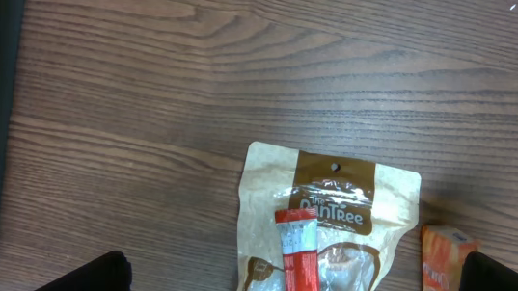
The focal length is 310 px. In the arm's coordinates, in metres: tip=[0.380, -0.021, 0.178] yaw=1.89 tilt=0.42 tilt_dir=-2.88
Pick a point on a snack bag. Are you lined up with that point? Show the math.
Snack bag: pixel (362, 193)
Where the gripper would land: (285, 192)
Gap right in the picture ≈ 0.064 m
Gap up in the picture ≈ 0.000 m
Picture right, in the arm's axes = (cos(yaw), sin(yaw)) = (cos(1.89), sin(1.89)) = (-0.314, 0.949)
Picture up, in the arm's axes = (-sin(yaw), cos(yaw)) = (-0.949, -0.314)
Move = gap right × picture right + gap up × picture up = 0.064 × (-0.314, 0.949) + 0.000 × (-0.949, -0.314) = (-0.020, 0.061) m
Goal = tip + move = (0.380, -0.021) + (-0.020, 0.061) = (0.360, 0.040) m
Distance to move = √((-0.020)² + 0.061²) = 0.064 m
Lined up (within 0.02 m)? 0.064 ≥ 0.02, so no
